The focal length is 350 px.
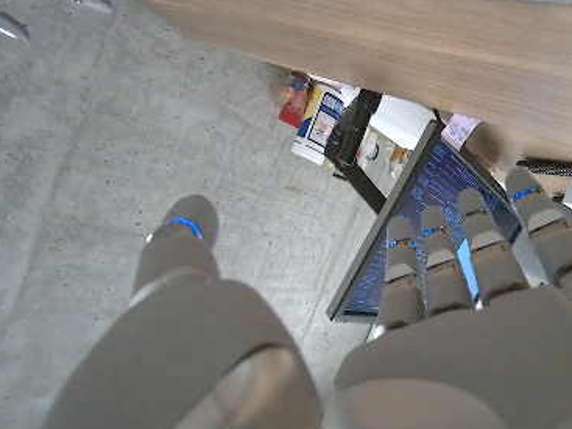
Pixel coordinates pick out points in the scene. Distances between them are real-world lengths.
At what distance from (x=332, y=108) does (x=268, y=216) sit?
46.9cm

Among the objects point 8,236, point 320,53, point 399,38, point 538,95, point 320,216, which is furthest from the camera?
point 320,216

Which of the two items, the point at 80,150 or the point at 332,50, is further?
the point at 80,150

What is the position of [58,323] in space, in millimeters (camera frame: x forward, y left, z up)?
(1038, 557, -259)

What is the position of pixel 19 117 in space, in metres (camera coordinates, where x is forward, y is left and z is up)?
(0.849, 0.515, 0.177)

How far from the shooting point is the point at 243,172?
3.992ft

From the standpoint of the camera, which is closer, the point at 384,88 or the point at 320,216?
the point at 384,88

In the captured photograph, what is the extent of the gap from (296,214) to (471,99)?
3.506 feet

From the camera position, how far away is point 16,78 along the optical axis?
32.52 inches

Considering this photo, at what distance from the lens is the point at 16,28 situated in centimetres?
39.9

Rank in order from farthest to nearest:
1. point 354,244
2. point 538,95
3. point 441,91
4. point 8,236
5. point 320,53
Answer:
point 354,244 → point 8,236 → point 320,53 → point 441,91 → point 538,95

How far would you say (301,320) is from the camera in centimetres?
176.2

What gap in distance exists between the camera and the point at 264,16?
544 mm

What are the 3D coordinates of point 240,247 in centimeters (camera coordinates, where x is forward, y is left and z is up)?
(132.4, 14.9, -11.1)

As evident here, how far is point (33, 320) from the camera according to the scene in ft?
3.283

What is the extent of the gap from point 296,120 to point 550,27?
982 millimetres

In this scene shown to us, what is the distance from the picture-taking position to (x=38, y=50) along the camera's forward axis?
2.720 ft

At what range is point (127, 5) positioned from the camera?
2.899ft

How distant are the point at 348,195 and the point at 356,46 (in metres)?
1.211

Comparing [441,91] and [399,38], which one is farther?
[441,91]

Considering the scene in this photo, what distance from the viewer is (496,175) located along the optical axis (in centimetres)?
99.4

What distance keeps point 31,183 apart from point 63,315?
1.084 feet

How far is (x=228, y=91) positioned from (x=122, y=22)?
283 millimetres
